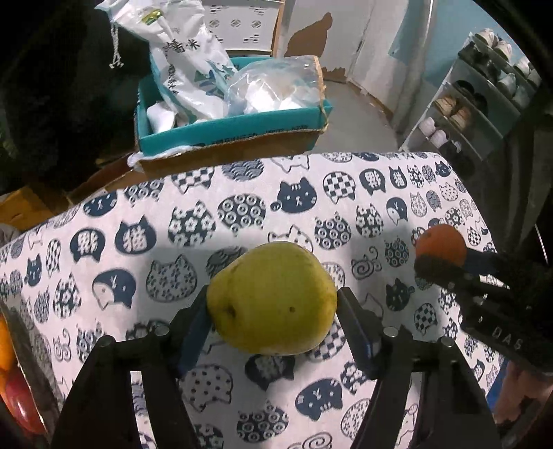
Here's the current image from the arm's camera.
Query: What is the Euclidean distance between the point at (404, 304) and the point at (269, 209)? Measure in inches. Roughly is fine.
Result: Looks like 7 in.
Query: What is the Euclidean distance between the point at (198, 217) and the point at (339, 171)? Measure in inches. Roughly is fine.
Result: Looks like 6 in.
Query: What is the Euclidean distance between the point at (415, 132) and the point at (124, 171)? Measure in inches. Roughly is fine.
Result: Looks like 50 in.
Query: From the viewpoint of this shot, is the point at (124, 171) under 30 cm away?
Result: No
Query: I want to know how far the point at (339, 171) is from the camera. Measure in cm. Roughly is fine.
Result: About 22 cm from the camera.
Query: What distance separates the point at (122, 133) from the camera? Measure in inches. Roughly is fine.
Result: Somewhere near 17 in.
